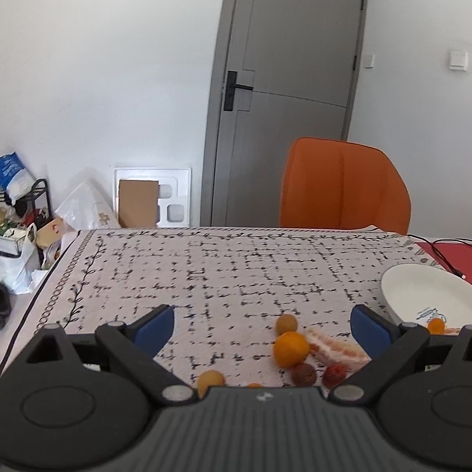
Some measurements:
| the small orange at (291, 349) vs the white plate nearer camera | the small orange |
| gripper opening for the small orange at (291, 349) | 0.036 meters |
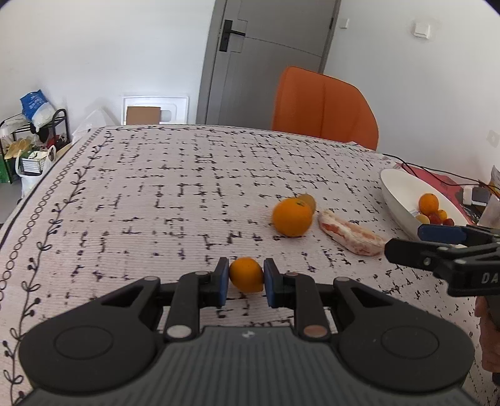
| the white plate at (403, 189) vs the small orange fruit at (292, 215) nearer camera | the small orange fruit |
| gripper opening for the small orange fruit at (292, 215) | 0.038 meters |
